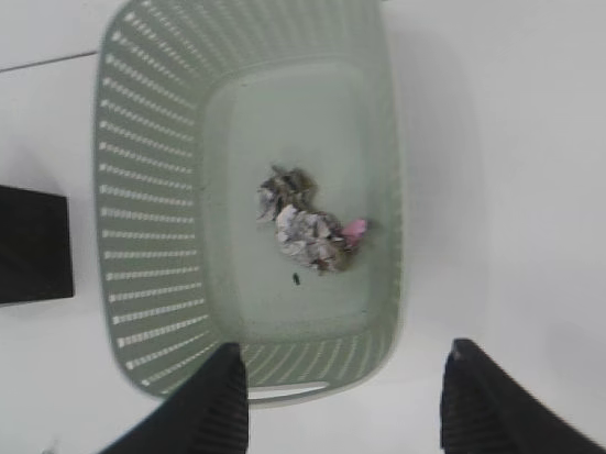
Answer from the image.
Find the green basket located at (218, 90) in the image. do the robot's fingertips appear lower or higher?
lower
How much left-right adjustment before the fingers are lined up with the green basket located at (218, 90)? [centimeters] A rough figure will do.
8 cm to the left
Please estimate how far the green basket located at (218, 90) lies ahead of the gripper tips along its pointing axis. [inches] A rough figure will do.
11 in
